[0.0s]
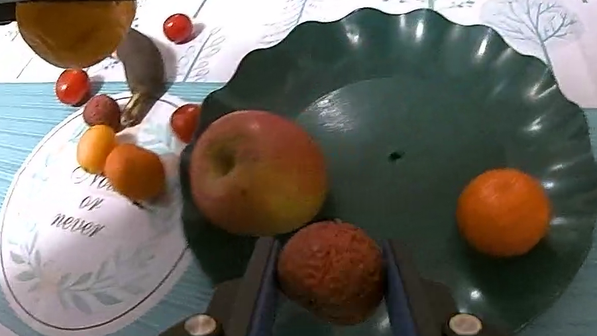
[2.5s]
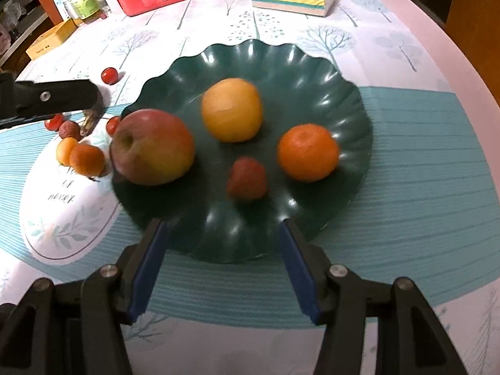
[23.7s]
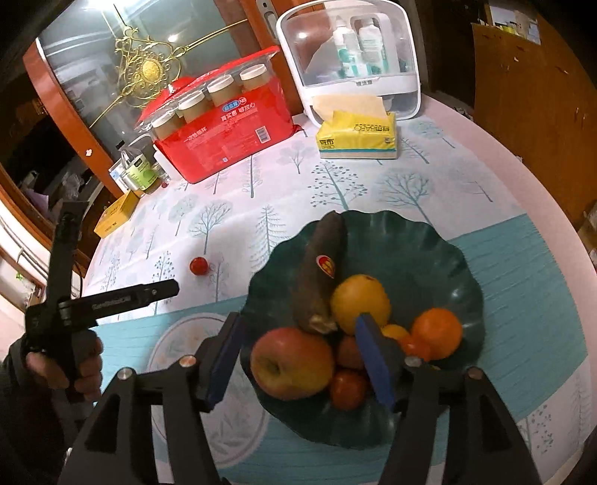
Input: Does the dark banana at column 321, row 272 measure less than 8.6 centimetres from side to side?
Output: Yes.
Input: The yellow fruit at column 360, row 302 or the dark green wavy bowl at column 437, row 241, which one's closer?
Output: Pretty sure it's the yellow fruit.
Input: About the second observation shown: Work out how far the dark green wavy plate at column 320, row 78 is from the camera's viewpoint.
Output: About 22.3 centimetres.
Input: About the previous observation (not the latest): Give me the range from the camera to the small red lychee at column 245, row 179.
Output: I'd estimate 16.6 centimetres.
